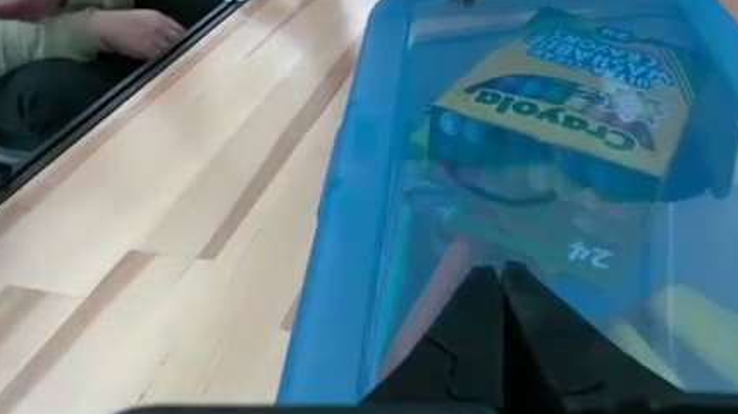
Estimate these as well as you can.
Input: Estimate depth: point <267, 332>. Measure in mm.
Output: Approx. 198 mm
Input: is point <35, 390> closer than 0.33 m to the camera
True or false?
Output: True
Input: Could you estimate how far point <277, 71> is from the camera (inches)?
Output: Approx. 14.5 in
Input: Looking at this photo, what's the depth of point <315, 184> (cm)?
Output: Approx. 25.9 cm
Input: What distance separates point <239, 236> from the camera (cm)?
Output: Approx. 24.2 cm
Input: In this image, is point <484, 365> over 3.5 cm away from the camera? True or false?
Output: True
